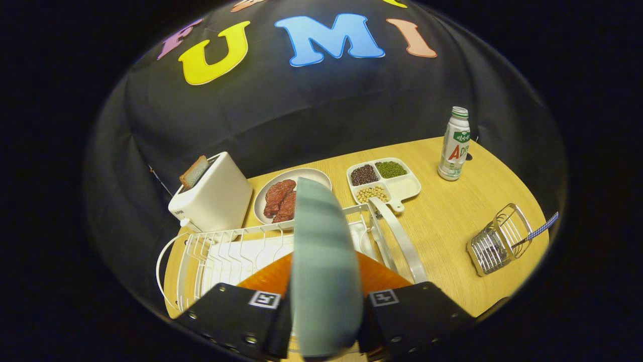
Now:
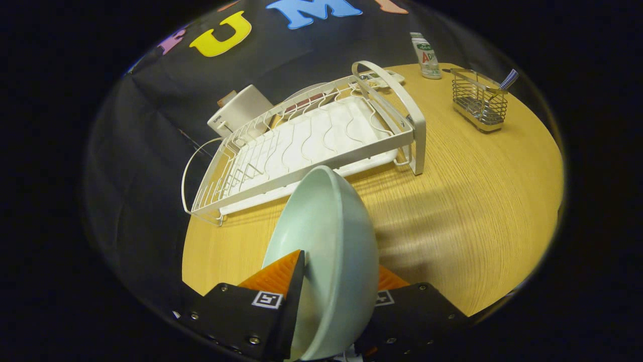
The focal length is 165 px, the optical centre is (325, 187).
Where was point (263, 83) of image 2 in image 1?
[243, 142]
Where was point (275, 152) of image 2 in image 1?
hidden
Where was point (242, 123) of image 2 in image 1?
[211, 226]
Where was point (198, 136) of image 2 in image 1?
[167, 181]
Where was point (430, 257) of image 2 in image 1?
out of view
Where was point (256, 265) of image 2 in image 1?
out of view
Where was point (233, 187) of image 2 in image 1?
hidden
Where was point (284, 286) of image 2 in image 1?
on the gripper
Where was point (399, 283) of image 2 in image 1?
on the gripper
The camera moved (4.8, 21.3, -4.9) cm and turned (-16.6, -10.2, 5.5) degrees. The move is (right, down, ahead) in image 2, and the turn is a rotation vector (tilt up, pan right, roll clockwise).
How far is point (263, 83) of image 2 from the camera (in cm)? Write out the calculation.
Match in image 1: (243, 142)
Lens distortion: too large to triangulate
Estimated depth: about 53.7 cm
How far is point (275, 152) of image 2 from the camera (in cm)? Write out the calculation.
Match in image 1: hidden, so can't triangulate
Estimated depth: about 33.5 cm
